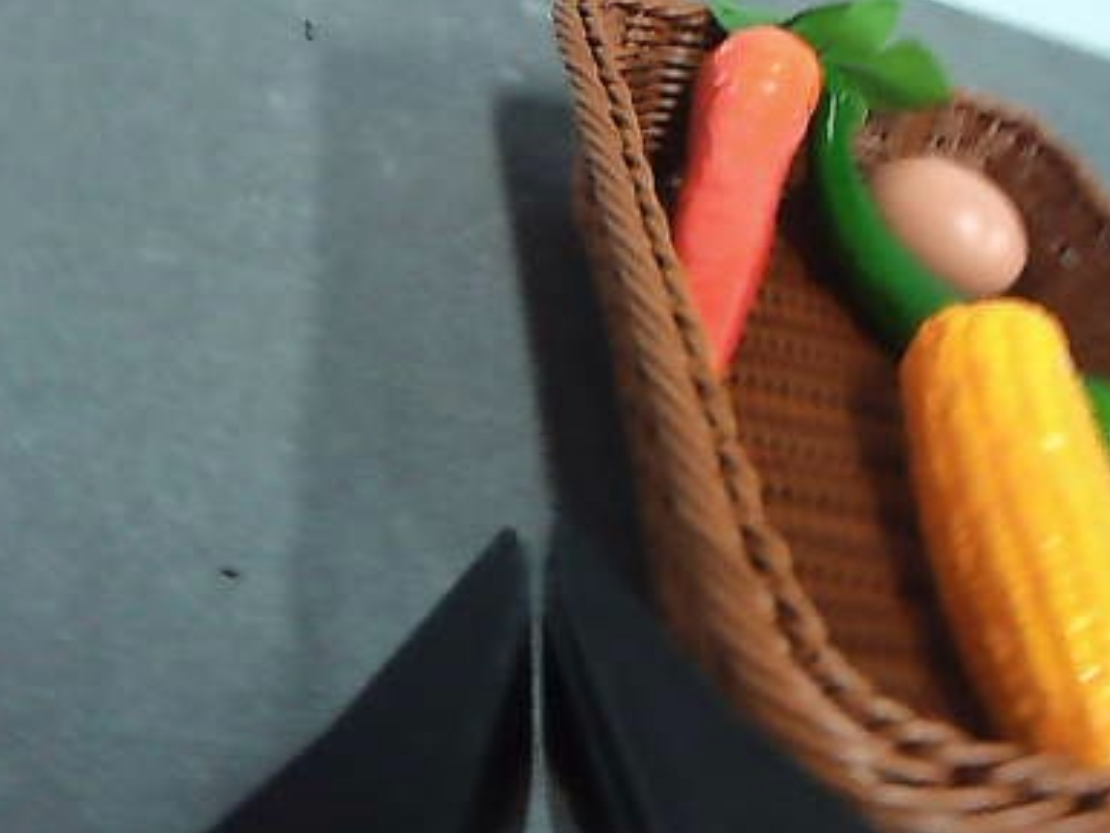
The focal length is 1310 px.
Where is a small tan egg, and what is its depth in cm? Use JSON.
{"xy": [947, 220], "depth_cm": 42.8}
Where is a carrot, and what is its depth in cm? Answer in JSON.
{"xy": [739, 168], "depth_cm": 38.4}
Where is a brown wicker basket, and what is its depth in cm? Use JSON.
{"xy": [667, 425], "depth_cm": 25.4}
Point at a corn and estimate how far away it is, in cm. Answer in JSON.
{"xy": [1042, 534], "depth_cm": 28.5}
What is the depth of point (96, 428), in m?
0.28
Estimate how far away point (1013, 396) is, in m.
0.32
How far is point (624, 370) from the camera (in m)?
0.32
